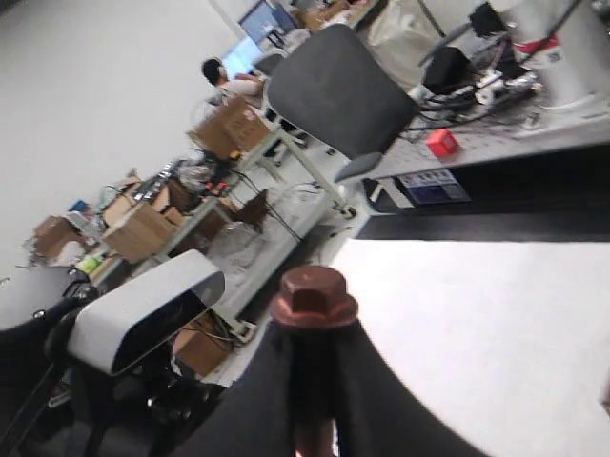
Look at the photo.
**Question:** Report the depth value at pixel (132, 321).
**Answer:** Close to 234 mm.

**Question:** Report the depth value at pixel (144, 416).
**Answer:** Close to 265 mm.

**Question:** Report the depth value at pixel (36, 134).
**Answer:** Close to 2305 mm.

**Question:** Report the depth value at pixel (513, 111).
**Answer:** Close to 598 mm.

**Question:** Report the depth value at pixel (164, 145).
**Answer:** Close to 2489 mm.

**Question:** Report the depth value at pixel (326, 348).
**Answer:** Close to 98 mm.

